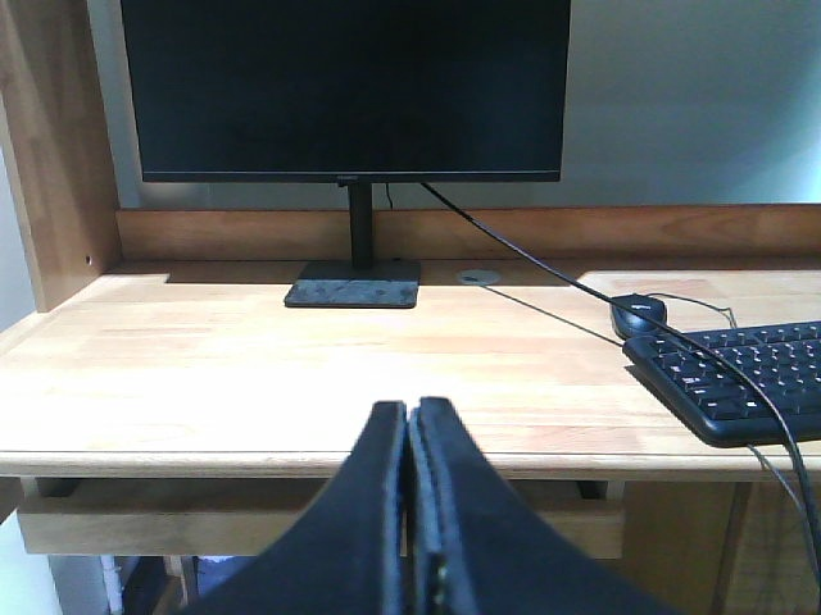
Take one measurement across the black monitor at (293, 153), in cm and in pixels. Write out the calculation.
Actual size ≈ 52.9 cm
Edge pixels: (140, 153), (561, 153)
Apparent size = 561 − 140 = 421 px
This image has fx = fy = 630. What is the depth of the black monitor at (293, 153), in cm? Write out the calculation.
Depth = focal length × actual size ÷ apparent size = 630 × 52.9 ÷ 421 = 79.2 cm
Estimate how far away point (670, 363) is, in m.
0.597
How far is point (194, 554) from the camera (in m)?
0.567
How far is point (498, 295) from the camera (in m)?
0.853
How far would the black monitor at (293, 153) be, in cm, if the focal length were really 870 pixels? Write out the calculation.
Depth = focal length × actual size ÷ apparent size = 870 × 52.9 ÷ 421 = 109.3 cm
